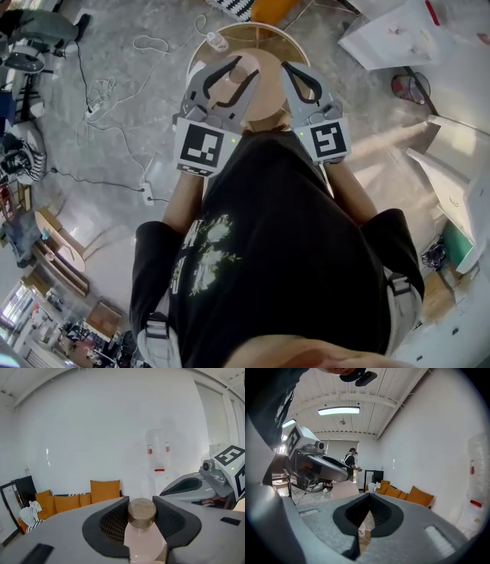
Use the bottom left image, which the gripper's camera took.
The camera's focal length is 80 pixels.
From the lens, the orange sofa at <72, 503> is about 112.5 cm away.
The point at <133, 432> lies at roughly 107.6 cm from the camera.
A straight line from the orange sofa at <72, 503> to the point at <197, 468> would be 223.1 cm long.
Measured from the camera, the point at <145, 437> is 86.1 cm away.
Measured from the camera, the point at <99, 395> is 100.0 cm away.
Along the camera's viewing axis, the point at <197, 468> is 112.4 cm out.
